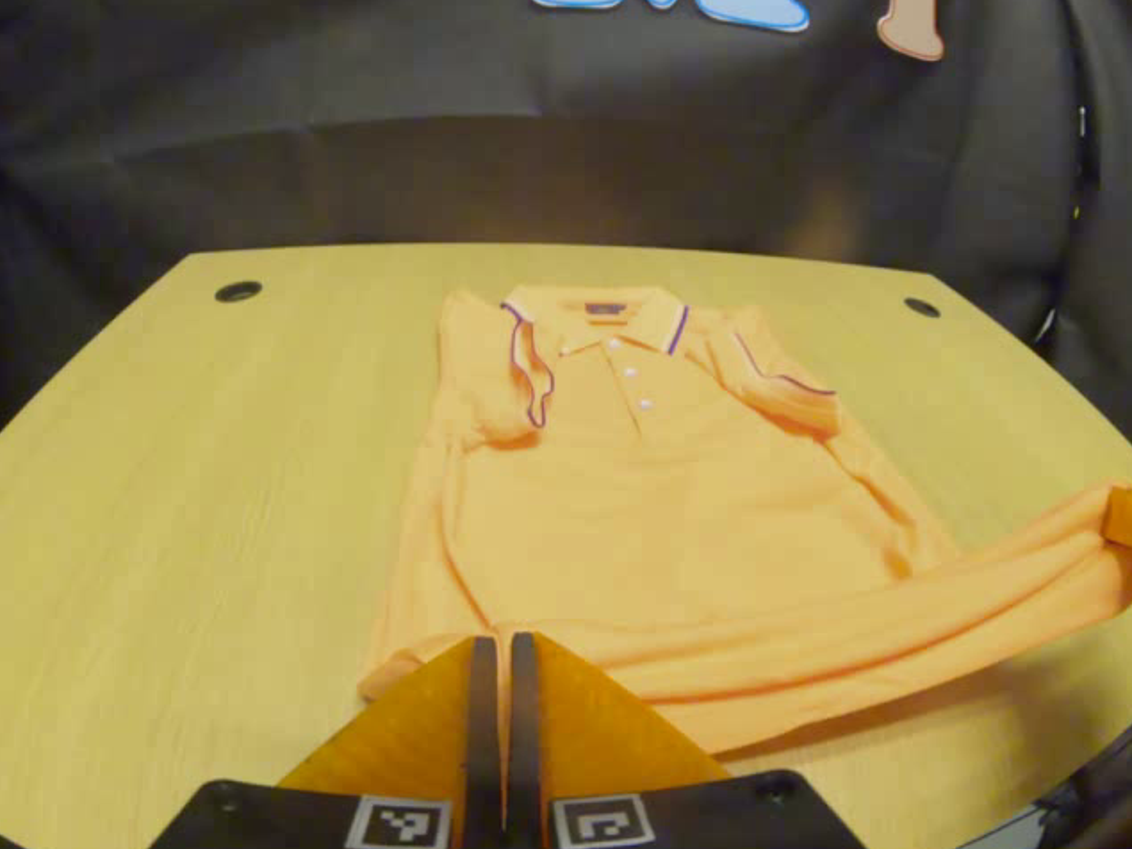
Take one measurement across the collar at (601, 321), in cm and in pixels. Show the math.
Real size ≈ 15.8 cm
Opposite edges: (524, 321), (685, 321)
Size in pixels = 685 - 524 = 161 px
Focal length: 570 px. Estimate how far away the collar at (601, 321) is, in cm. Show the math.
Depth = focal length × real size / size in pixels = 570 × 15.8 / 161 = 55.9 cm
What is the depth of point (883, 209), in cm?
64.7
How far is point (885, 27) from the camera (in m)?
0.495
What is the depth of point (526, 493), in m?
0.347
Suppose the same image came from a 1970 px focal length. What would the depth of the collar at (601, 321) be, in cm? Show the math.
Depth = focal length × real size / size in pixels = 1970 × 15.8 / 161 = 193.3 cm
